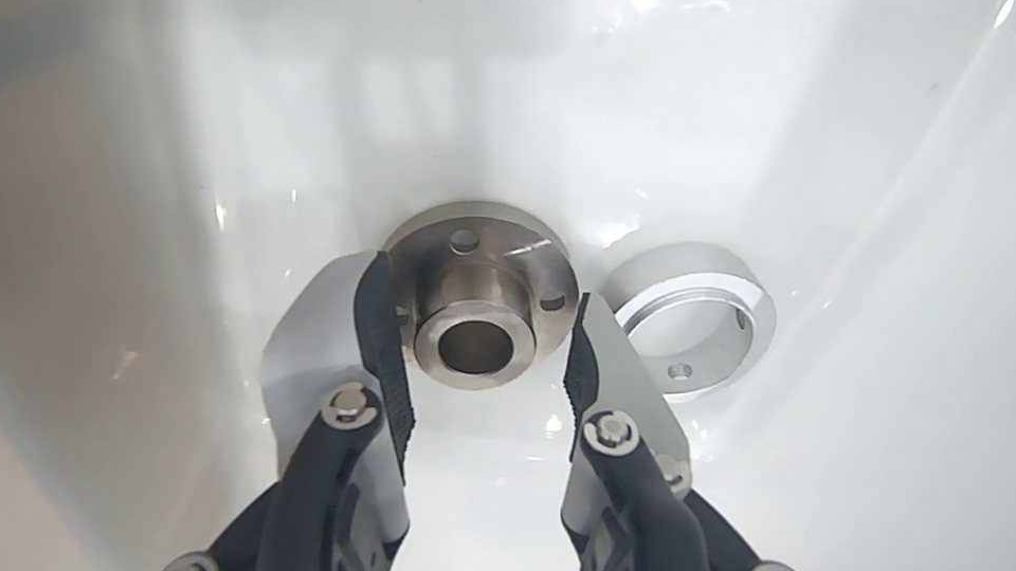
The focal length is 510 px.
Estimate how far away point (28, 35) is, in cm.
7.4
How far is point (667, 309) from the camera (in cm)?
14.0
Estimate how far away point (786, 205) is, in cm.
12.9
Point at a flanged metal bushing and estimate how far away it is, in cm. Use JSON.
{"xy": [486, 288], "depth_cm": 11.6}
